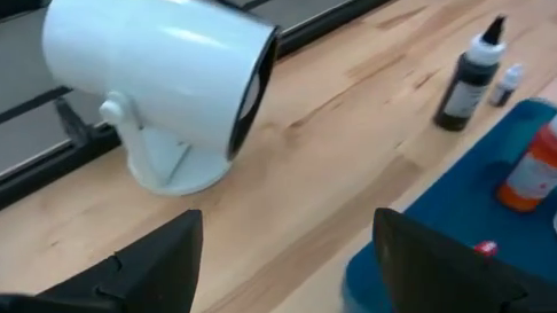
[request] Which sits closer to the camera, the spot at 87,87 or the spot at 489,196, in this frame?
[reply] the spot at 87,87
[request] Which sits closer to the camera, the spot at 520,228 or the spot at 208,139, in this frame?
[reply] the spot at 208,139
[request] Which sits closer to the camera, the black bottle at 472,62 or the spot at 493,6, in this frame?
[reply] the black bottle at 472,62
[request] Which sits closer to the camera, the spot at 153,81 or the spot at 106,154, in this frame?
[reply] the spot at 153,81
